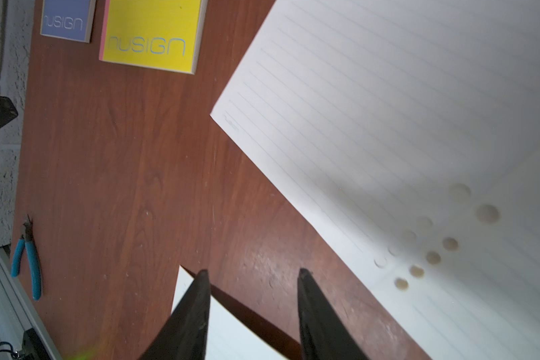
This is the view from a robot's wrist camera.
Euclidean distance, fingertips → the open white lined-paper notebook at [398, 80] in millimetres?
113mm

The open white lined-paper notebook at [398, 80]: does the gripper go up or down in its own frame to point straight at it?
up

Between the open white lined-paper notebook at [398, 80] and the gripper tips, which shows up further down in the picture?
the gripper tips

